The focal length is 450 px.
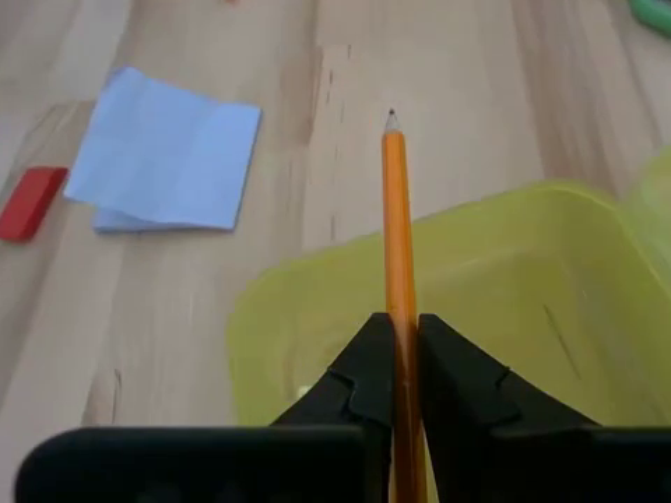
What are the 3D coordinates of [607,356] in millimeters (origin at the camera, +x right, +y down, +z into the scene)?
(101, 39, 160)

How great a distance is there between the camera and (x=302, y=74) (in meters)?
0.264

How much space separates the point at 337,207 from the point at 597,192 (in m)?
0.118

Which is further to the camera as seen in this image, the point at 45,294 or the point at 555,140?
the point at 45,294

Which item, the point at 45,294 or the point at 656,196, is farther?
the point at 45,294

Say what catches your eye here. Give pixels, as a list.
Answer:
- orange pencil (397, 252)

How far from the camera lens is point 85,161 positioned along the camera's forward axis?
214 millimetres

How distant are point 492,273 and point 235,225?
124mm

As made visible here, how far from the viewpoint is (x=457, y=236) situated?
0.195 metres

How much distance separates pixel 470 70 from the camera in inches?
9.27

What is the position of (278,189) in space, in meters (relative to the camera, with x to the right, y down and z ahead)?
(-0.028, -0.031, 0.231)

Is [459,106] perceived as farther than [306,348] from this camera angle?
Yes

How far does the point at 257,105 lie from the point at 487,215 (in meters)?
0.145

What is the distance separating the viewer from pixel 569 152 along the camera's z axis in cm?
20.2

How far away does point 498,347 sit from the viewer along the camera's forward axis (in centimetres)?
17.2

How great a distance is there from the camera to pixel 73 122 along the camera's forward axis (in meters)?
0.293

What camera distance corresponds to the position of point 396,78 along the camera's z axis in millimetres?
245

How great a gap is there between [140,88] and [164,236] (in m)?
0.075
